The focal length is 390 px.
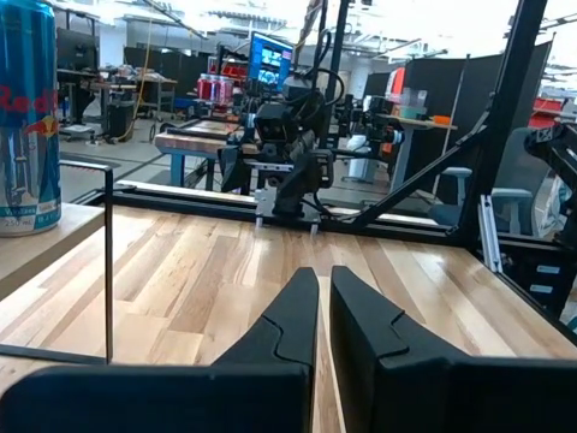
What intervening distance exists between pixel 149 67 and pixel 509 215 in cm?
395.2

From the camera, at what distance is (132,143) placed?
475.2 cm

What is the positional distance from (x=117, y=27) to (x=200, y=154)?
3.46 meters

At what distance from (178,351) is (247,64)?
346.1cm

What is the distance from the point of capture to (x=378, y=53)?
444.0 cm

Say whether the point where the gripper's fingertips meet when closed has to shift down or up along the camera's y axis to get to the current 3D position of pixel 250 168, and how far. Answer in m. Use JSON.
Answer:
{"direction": "up", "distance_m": 0.093}

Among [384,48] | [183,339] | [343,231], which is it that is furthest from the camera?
[384,48]

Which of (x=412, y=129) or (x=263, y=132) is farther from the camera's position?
(x=412, y=129)

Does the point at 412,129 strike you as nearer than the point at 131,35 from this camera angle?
Yes

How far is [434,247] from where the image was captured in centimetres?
78.7

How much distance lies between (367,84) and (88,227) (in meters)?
4.56

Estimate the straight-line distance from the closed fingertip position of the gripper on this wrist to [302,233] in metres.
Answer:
0.64

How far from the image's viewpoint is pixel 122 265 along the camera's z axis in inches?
21.07

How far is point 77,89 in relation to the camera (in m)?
4.59

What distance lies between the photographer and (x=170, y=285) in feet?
1.63

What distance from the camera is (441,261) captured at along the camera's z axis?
0.72m

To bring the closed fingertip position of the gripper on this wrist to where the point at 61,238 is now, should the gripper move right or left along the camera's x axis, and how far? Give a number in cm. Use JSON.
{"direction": "left", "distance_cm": 15.4}

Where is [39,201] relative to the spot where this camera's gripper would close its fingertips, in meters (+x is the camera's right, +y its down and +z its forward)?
(-0.164, -0.029, 0.129)

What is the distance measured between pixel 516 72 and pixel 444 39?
405.8 cm

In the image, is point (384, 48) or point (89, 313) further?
point (384, 48)

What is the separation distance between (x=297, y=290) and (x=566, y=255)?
91.0 cm

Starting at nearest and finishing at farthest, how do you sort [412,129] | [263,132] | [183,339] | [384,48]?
[183,339]
[263,132]
[412,129]
[384,48]

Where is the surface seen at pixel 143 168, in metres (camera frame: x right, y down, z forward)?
(-1.556, -0.508, 4.153)

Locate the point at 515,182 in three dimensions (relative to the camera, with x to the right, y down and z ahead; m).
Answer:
(1.369, -0.207, 2.360)

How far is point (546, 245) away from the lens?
2.652 ft

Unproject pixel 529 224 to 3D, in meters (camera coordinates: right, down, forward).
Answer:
(1.416, 0.046, 2.292)

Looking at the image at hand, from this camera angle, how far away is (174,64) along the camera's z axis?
4403 millimetres
